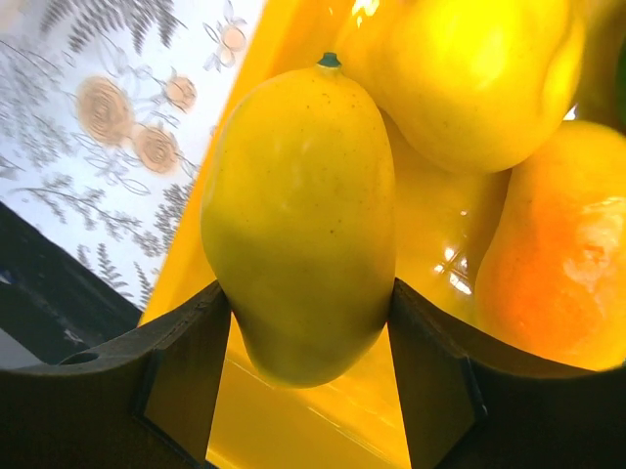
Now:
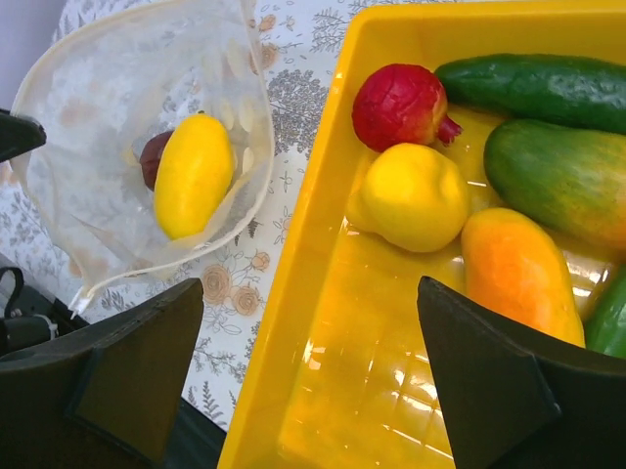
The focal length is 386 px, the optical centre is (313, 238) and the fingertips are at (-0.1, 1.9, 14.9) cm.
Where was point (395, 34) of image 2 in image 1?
out of view
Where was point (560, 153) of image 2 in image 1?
out of view
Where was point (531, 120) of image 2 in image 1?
out of view
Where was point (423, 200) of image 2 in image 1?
[512, 102]
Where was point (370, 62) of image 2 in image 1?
out of view
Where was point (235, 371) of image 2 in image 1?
[141, 241]
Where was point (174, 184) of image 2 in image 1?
out of view
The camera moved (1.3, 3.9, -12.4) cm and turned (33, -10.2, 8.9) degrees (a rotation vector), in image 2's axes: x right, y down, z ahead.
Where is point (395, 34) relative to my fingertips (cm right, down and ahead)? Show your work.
Match in image 1: out of view, so can't triangulate
Depth ≈ 28.2 cm
Right of the camera ≈ 6.1 cm
Down from the camera ≈ -15.1 cm
Offset = (right, down, depth) − fingertips = (6.1, -15.1, 28.2) − (-0.1, 1.9, 14.9) = (6.2, -17.0, 13.3) cm
Would closing now pinch that exact spot? no
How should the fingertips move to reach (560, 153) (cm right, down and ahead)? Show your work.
Match in image 1: out of view, so can't triangulate
Depth ≈ 21.5 cm
Right of the camera ≈ 14.0 cm
Down from the camera ≈ -4.8 cm
Offset = (right, down, depth) − fingertips = (14.0, -4.8, 21.5) − (-0.1, 1.9, 14.9) = (14.1, -6.7, 6.6) cm
Would closing now pinch that exact spot? no
